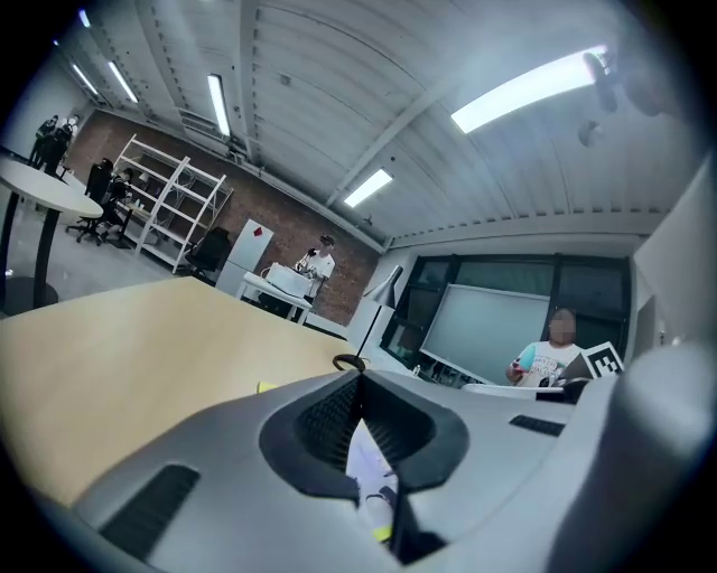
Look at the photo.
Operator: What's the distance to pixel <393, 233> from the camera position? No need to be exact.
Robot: The depth of pixel <393, 233> is 13 feet.
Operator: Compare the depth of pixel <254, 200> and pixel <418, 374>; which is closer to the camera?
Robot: When pixel <254, 200> and pixel <418, 374> are compared by distance to the camera, the closer is pixel <418, 374>.
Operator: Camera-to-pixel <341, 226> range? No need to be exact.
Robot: The depth at pixel <341, 226> is 12 feet.
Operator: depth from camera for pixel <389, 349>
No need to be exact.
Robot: In this image, the depth of pixel <389, 349> is roughly 11 feet.
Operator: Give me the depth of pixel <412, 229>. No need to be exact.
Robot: The estimated depth of pixel <412, 229> from the camera is 11 feet.
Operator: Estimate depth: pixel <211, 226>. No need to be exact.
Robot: Pixel <211, 226> has a depth from the camera of 9 feet.
